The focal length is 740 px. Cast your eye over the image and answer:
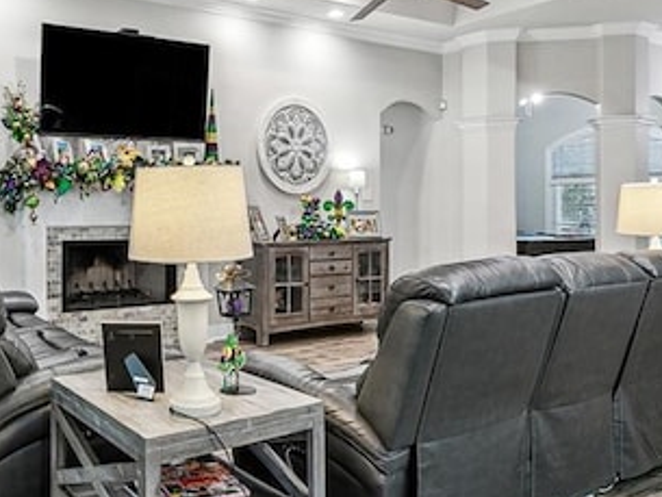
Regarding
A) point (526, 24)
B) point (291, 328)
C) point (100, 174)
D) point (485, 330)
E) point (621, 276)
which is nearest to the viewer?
point (485, 330)

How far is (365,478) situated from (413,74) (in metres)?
6.21

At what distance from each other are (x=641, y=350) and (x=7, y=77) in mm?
4293

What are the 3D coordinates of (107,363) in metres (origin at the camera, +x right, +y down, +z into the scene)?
(-0.74, 0.38, 2.39)

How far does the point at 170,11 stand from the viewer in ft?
19.7

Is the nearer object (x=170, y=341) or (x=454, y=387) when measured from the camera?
(x=454, y=387)

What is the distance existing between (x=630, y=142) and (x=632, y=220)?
368cm

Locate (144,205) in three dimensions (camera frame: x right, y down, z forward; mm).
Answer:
(-573, -131, 2203)

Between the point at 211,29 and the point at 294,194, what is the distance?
5.67ft

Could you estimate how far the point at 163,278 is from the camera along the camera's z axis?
19.9 ft

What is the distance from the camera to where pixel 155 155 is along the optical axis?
5.84m

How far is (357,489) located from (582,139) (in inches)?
394

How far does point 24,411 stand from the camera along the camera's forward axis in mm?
2632

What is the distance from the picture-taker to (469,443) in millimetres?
2775

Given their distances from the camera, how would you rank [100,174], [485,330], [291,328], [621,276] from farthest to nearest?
[291,328] > [100,174] > [621,276] > [485,330]

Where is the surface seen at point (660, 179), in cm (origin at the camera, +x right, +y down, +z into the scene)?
(353, -80, 892)

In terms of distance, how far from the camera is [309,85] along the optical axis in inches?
281

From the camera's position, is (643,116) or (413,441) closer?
(413,441)

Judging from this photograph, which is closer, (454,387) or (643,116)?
(454,387)

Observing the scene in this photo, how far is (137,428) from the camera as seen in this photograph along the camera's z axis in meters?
2.07

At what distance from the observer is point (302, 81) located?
707cm

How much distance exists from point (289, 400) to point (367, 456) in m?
0.34

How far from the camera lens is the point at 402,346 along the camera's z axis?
2.45 metres
